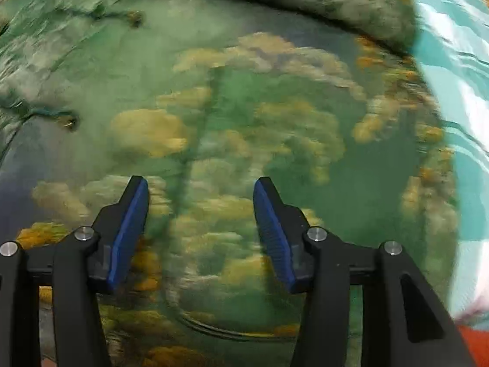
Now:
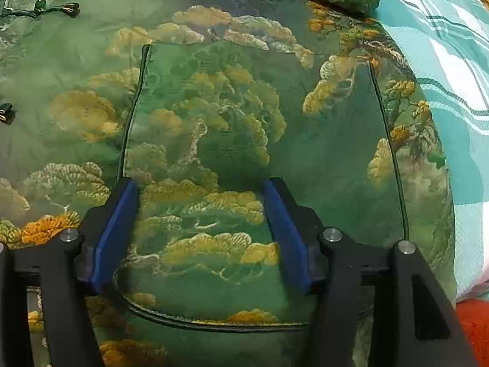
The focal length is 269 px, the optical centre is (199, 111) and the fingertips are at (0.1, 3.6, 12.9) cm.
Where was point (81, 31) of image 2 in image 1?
[146, 44]
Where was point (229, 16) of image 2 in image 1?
[291, 46]
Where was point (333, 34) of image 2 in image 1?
[379, 74]
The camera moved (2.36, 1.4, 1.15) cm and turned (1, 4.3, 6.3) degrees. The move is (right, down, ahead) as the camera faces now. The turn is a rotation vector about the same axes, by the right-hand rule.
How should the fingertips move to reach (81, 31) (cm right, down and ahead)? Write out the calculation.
Match in image 1: (146, 44)
Lens distortion: too large to triangulate
Estimated depth: about 15.1 cm
Right of the camera: about -7.3 cm
Down from the camera: about -5.0 cm
From the fingertips = (right, down, depth) - fingertips = (-7.3, -5.0, 15.1) - (0.1, 3.6, 12.9) = (-7.4, -8.6, 2.2) cm
Would closing now pinch that exact spot? no
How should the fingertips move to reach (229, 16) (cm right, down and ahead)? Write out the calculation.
Match in image 1: (291, 46)
Lens distortion: too large to triangulate
Estimated depth: about 16.0 cm
Right of the camera: about 1.9 cm
Down from the camera: about -6.0 cm
From the fingertips = (right, down, depth) - fingertips = (1.9, -6.0, 16.0) - (0.1, 3.6, 12.9) = (1.8, -9.6, 3.1) cm
Would closing now pinch that exact spot? no
